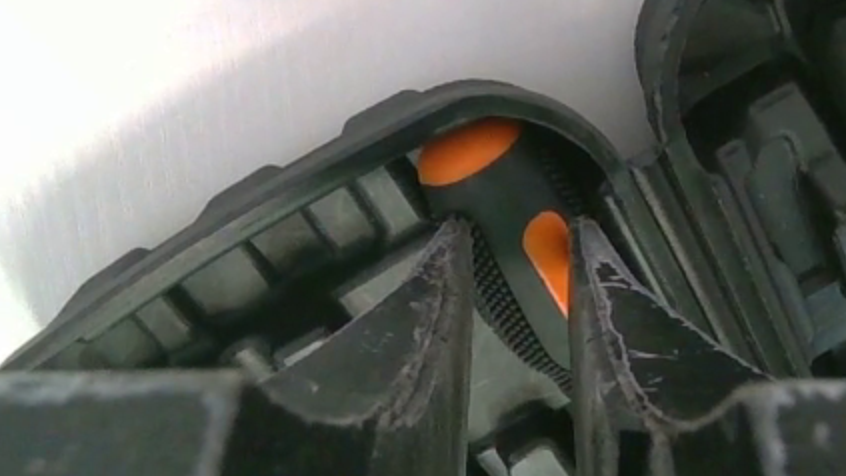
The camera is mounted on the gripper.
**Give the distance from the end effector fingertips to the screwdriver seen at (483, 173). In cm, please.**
1.5

